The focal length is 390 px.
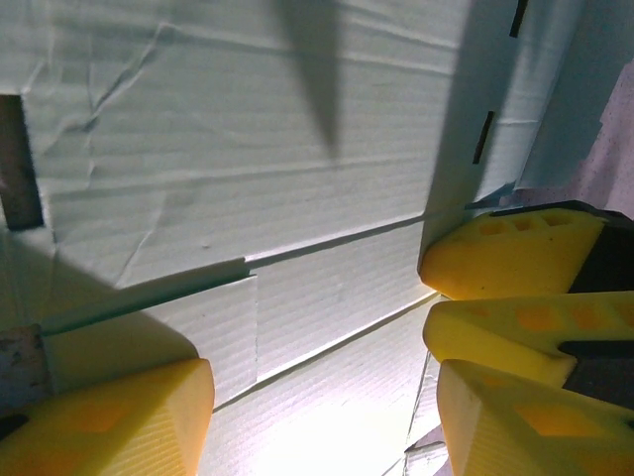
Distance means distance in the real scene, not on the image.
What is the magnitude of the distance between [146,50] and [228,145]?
23mm

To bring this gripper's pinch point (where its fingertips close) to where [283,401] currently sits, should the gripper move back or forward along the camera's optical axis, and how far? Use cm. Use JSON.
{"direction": "forward", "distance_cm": 2.8}

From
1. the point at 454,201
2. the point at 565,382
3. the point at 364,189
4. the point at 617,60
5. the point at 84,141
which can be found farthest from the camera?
the point at 617,60

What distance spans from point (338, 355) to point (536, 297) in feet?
0.21

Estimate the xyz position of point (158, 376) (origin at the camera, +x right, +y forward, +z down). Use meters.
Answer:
(-0.033, 0.078, 0.028)

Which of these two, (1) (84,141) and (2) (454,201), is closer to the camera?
(1) (84,141)

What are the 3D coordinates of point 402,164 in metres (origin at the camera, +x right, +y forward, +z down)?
(0.027, 0.122, -0.023)

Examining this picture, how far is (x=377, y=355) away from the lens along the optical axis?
153 mm

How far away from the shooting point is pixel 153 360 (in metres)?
0.09

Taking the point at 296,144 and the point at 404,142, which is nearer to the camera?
the point at 296,144

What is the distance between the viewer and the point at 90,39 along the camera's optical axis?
58 mm

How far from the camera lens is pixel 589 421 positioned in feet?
0.20

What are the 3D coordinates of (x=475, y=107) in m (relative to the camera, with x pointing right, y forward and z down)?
(0.058, 0.140, -0.047)

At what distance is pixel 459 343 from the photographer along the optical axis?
111mm

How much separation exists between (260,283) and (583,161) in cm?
25.6

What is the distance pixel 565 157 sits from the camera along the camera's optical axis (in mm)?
227

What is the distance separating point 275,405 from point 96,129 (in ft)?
0.30

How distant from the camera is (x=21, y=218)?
0.197 ft

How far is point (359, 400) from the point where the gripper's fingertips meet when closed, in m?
0.07

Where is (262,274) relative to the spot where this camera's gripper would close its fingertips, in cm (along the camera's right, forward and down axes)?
(-1.5, 0.5, -2.5)

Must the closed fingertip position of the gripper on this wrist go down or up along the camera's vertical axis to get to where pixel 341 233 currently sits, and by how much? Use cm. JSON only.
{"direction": "up", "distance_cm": 3.5}

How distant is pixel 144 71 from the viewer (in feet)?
0.21

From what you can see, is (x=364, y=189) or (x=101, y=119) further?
(x=364, y=189)

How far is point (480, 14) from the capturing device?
12.3 cm

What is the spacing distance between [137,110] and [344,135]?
0.05 meters

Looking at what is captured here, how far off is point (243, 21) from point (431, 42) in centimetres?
6.3

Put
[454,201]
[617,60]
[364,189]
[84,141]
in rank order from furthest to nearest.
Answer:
[617,60] → [454,201] → [364,189] → [84,141]
